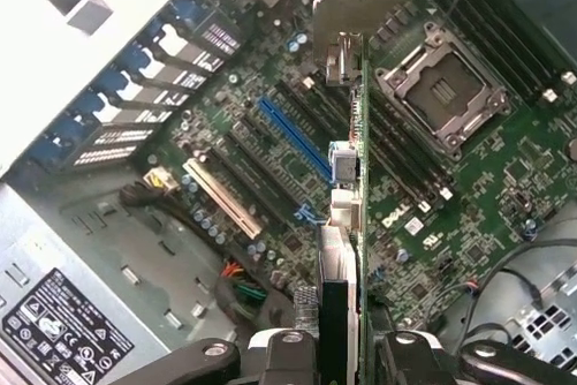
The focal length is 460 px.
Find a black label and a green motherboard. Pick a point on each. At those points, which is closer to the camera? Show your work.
Black label: pixel (68, 324), depth ≈ 25.6 cm
Green motherboard: pixel (505, 171), depth ≈ 38.3 cm
Compare the depths: 25.6 < 38.3
Answer: black label
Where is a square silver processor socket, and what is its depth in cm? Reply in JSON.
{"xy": [446, 89], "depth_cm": 37.7}
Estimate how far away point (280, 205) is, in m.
0.393
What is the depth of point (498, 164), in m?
0.382
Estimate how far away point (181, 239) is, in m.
0.371
